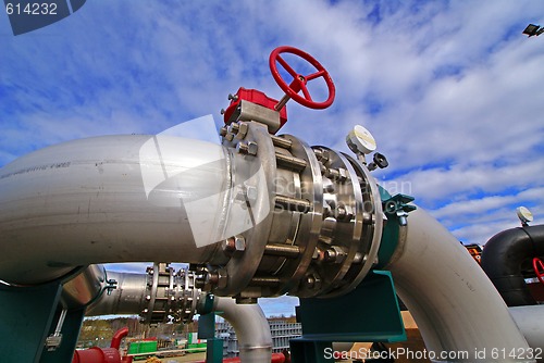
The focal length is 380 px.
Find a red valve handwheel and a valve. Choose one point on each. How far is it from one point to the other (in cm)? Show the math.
Red valve handwheel: pixel (300, 77), depth: about 142.5 cm
Valve: pixel (271, 105), depth: about 146.4 cm
Gap across the image: about 14.9 cm
Depth gap = 146.4 - 142.5 = 3.9 cm
Distance = sqrt(gap across the image^2 + depth gap^2) = sqrt(14.9^2 + 3.9^2) = 15.4 cm
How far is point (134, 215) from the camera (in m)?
1.083
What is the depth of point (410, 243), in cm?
140.1
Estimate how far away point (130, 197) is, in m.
1.088
